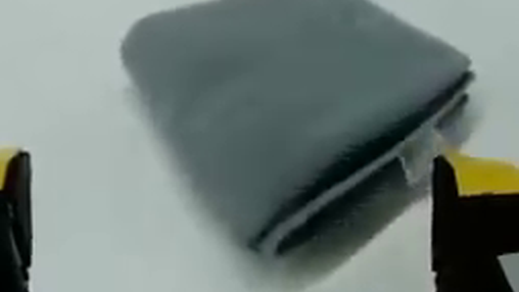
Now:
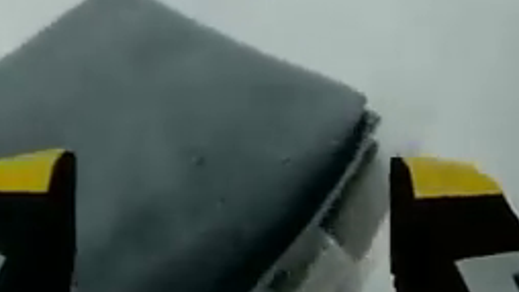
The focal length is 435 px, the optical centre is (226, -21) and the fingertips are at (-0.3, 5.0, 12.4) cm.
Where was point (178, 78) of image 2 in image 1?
[356, 30]
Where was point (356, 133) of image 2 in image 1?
[458, 83]
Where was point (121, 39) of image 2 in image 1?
[316, 1]
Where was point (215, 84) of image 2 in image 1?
[375, 40]
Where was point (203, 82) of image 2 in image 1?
[367, 37]
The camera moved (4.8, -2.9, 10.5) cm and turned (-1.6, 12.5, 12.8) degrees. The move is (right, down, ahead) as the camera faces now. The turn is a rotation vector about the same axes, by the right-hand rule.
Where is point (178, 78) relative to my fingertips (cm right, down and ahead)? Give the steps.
Same point in image 1: (356, 30)
Lens distortion: too large to triangulate
Depth ≈ 17.7 cm
Right of the camera = (x − centre x) × depth / focal length = (178 − 226) × 17.7 / 435 = -2.0 cm
Down from the camera = (y − centre y) × depth / focal length = (78 − (-21)) × 17.7 / 435 = 4.0 cm
From the fingertips = (right, down, depth) − fingertips = (-2.0, 4.0, 17.7) − (-0.3, 5.0, 12.4) = (-1.7, -1.0, 5.3) cm
Between the fingers? no
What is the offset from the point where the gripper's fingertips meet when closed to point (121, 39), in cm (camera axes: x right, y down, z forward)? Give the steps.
Same point in image 1: (316, 1)
Lens distortion: small
With the camera's turn undone = (316, 1) rotated by (1.6, -12.5, -12.8) degrees = (222, -21)
Disparity in x = 222 − 121 = 101 px
Pixels from centre = 222 − 226 = -4 px
Depth = (focal length × move right − pixels from centre × move ahead) / disparity = (435 × 4.8 − (-4) × 10.5) / 101 = (2088 − (-42)) / 101 = 2130 / 101 = 21.1 cm
Right of the camera = (x − centre x) × depth / focal length = (121 − 226) × 21.1 / 435 = -5.1 cm
Down from the camera = (y − centre y) × depth / focal length = (39 − (-21)) × 21.1 / 435 = 2.9 cm
From the fingertips = (right, down, depth) − fingertips = (-5.1, 2.9, 21.1) − (-0.3, 5.0, 12.4) = (-4.8, -2.1, 8.7) cm
Between the fingers? no
